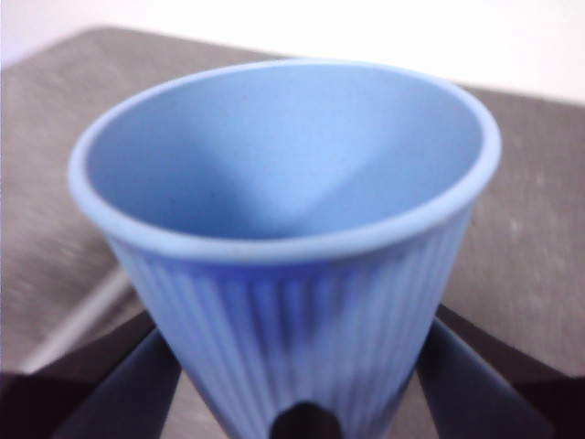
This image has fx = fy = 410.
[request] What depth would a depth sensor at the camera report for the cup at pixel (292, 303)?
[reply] ~58mm
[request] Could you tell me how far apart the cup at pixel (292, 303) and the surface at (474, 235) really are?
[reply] ~386mm
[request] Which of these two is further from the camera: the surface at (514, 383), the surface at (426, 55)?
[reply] The surface at (426, 55)
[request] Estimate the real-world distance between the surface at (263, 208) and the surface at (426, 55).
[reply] ~567mm
